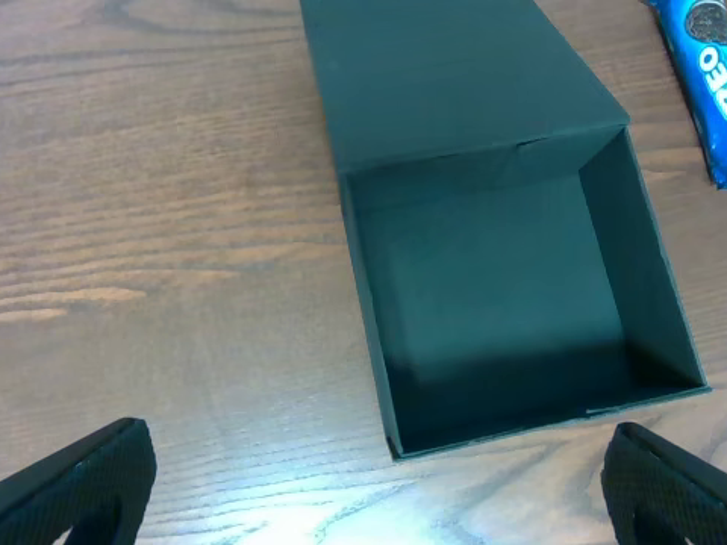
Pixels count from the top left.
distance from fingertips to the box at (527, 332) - 31.2 cm.
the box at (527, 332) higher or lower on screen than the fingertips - Higher.
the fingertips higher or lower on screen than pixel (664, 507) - Higher.
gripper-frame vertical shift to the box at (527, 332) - 13.8 cm down.
